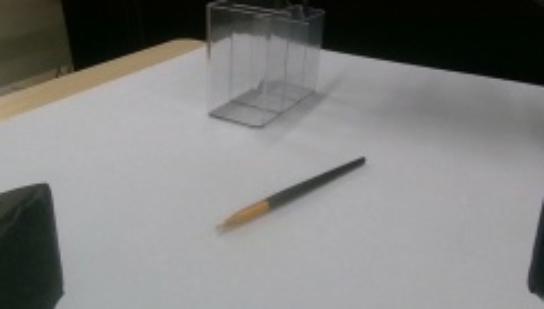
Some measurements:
the spot at x=265, y=231 compared to the spot at x=86, y=307, nearer: The spot at x=86, y=307.
table position in the image: x=464, y=236
the spot at x=258, y=267 camera depth: 0.267 m.
